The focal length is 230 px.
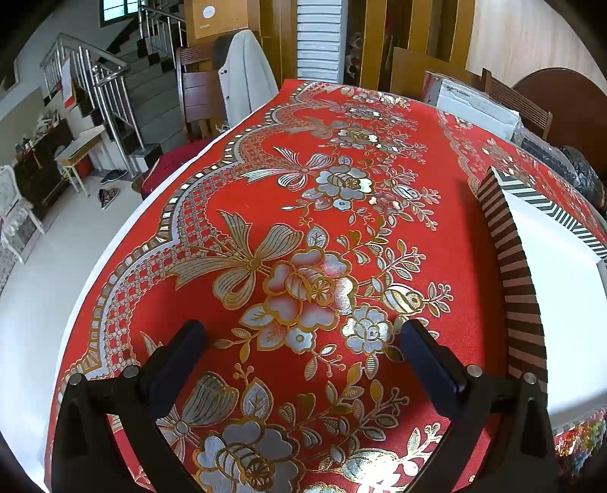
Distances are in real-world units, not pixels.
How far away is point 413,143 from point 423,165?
0.054 meters

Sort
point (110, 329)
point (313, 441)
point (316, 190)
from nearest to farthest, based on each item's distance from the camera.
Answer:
1. point (313, 441)
2. point (110, 329)
3. point (316, 190)

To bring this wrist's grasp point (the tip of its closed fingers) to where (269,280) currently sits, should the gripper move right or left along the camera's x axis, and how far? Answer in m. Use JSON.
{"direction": "left", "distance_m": 0.019}

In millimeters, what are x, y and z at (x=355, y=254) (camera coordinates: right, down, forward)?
(32, 0, 144)

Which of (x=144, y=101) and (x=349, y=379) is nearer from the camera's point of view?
(x=349, y=379)

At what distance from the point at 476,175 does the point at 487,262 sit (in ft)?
0.484

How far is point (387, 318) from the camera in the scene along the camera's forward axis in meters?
0.118

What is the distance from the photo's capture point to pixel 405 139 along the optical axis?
252 mm

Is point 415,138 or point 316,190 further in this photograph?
point 415,138

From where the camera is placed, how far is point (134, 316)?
114 millimetres

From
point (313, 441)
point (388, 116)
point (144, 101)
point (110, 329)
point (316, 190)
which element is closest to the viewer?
point (313, 441)

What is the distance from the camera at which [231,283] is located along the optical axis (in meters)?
0.130

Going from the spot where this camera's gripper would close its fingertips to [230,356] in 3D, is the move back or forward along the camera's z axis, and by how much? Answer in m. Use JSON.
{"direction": "back", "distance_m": 0.025}

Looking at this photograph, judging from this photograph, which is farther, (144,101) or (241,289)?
(144,101)

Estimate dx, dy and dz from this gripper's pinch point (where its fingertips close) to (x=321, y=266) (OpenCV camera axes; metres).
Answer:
(0.011, -0.028, 0.008)

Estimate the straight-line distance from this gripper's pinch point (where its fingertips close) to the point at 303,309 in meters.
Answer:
0.010

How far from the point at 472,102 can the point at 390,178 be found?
51.7 cm

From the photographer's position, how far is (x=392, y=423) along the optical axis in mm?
84

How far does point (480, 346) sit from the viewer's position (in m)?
0.104

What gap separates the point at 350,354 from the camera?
107 millimetres

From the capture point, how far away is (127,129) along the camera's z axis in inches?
53.63

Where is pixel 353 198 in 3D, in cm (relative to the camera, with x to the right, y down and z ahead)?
(3.8, -4.4, 17.6)

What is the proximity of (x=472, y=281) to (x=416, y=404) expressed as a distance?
93mm

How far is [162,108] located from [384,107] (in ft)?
7.827

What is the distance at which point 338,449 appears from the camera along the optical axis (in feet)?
0.257

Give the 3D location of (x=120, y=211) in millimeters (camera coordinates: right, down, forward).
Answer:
(-1344, -319, 1301)

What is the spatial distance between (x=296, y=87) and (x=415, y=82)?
2.030ft
